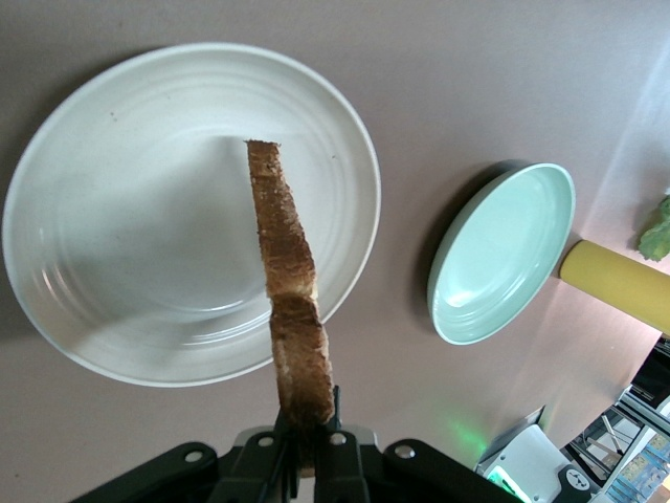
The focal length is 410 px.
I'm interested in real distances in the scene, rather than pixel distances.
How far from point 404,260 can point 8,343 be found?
0.901 ft

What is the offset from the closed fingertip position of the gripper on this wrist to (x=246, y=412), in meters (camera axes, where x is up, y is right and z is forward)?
(-0.067, -0.065, 0.169)

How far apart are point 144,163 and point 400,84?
168mm

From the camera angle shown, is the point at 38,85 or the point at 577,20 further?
the point at 577,20

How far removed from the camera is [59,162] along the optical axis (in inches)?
7.08

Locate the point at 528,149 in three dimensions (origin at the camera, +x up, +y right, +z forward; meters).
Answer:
(0.100, 0.179, 0.380)

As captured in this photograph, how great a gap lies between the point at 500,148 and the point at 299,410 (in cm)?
31.5

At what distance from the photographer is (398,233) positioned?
334 mm

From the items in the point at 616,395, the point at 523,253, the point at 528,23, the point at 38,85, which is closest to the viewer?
the point at 38,85

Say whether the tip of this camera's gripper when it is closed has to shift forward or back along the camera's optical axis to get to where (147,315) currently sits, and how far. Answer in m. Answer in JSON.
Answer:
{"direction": "forward", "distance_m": 0.067}

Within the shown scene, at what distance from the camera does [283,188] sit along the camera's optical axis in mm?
160

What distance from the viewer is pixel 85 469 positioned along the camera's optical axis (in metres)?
0.27

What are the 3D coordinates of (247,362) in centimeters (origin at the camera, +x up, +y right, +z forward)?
(-7.5, -6.4, 28.5)

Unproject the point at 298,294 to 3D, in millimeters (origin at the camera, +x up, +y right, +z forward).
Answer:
(-13, -13, 132)

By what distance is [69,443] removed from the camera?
0.839 feet

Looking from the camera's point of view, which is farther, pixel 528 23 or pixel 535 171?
pixel 535 171

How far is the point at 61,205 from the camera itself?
18.8 cm

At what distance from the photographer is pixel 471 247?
1.305 feet

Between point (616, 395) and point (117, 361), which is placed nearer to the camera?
point (117, 361)

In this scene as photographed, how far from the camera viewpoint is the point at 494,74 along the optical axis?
12.30 inches

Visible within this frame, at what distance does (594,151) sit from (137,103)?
46.6cm

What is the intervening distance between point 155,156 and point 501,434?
775 millimetres

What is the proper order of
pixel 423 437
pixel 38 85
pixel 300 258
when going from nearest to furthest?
pixel 300 258
pixel 38 85
pixel 423 437

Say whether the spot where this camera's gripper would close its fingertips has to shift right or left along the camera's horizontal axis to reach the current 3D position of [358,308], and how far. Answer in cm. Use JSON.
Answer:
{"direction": "right", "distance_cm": 2.8}

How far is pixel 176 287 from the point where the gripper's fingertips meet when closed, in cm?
12.0

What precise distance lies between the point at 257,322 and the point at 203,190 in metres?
0.10

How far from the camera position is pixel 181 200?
217mm
